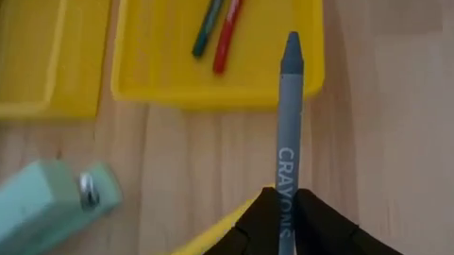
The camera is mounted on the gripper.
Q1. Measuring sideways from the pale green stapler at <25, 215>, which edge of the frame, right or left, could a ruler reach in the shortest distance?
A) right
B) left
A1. B) left

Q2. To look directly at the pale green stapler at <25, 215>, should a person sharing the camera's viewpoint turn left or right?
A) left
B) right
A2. A) left

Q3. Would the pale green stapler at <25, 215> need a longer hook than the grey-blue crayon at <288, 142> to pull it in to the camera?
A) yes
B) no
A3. A) yes

